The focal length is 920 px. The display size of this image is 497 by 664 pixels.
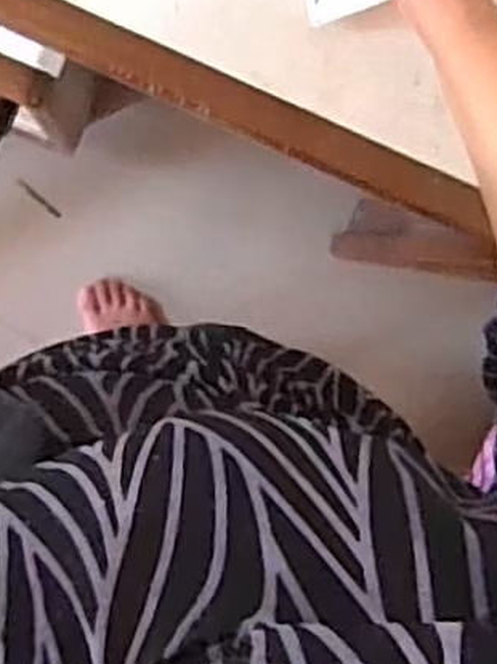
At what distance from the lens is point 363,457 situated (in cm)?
29.5

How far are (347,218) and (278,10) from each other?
770 mm

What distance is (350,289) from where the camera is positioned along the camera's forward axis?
52.71 inches

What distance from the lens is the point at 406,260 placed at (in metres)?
1.079

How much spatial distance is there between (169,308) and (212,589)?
1123mm

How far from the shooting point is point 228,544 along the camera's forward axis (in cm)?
25.9

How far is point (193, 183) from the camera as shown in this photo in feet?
4.305

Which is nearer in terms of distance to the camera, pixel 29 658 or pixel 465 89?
pixel 29 658

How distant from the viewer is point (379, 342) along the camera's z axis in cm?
134.5

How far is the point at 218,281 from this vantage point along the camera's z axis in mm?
1357

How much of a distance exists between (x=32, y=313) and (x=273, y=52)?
841 millimetres

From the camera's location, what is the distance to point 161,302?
1355 mm

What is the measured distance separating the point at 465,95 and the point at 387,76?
136mm

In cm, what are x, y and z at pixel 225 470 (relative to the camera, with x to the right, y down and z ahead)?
(-0.7, 3.9, 27.9)

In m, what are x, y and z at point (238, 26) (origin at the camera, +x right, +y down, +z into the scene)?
(-0.006, -0.194, 0.563)

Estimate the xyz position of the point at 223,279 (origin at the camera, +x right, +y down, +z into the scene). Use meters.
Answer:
(-0.037, -0.079, 1.357)

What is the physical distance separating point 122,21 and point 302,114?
132mm

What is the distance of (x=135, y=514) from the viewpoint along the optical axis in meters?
0.271

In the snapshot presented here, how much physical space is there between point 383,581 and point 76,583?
0.081 metres
